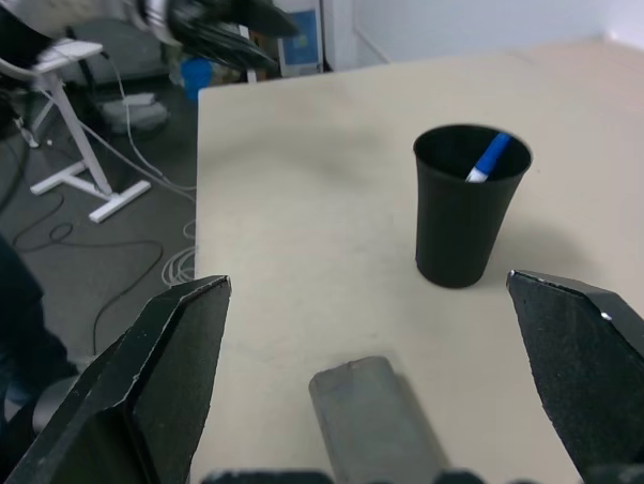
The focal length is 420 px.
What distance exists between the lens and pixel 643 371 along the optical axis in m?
0.06

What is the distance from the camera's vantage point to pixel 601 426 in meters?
0.07

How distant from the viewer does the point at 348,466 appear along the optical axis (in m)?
0.23

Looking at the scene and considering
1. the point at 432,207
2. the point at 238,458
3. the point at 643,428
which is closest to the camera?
the point at 643,428

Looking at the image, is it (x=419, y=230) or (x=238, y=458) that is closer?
(x=238, y=458)

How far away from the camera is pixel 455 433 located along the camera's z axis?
0.845 ft

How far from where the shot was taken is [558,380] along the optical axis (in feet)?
0.27

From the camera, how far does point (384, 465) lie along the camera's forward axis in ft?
0.76

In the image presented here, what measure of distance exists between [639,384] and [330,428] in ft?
0.71

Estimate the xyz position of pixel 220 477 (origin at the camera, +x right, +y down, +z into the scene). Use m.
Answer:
(-0.012, 0.028, 0.050)

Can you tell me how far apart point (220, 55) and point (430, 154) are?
0.20 metres

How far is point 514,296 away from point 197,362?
7.4 centimetres

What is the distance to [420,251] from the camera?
0.35 m

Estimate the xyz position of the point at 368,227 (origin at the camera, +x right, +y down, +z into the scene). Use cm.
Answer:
(4.5, -1.4, 41.2)

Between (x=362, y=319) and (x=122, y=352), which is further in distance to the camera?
(x=362, y=319)

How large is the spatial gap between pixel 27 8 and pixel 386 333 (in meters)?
0.39

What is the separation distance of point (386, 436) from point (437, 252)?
150 millimetres

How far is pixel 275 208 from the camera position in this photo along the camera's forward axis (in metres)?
0.45

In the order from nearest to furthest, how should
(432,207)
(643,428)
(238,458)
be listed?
1. (643,428)
2. (238,458)
3. (432,207)

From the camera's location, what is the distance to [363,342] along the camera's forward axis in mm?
314

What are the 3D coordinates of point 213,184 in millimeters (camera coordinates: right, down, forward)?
(-128, -67, 495)

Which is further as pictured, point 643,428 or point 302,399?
point 302,399

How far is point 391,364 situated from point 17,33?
403 mm
